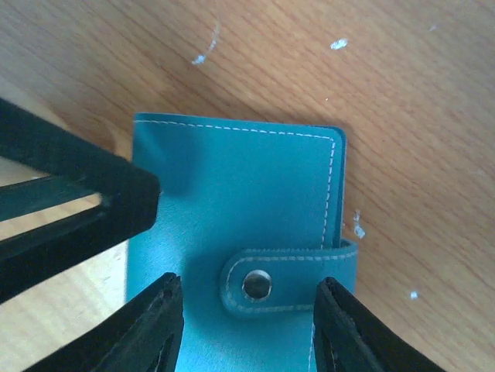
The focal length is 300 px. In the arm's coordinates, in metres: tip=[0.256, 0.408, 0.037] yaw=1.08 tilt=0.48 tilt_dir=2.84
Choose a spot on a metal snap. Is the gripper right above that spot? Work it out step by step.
Metal snap: pixel (256, 284)
Where the gripper would land: (252, 286)
Gap right in the image: about 0.001 m
Gap up in the image: about 0.000 m
Image right, in the arm's axes = (cos(yaw), sin(yaw)) = (cos(1.08), sin(1.08)) = (0.471, 0.882)
Image up, in the arm's axes = (-sin(yaw), cos(yaw)) = (-0.882, 0.471)
Move = gap right * image right + gap up * image up = 0.001 * (0.471, 0.882) + 0.000 * (-0.882, 0.471) = (0.000, 0.001) m
Target = tip + move = (0.256, 0.408) + (0.000, 0.001) = (0.256, 0.409) m
Distance to move = sqrt(0.000^2 + 0.001^2) = 0.001 m
Lined up (within 0.02 m)? 0.001 < 0.02, so yes
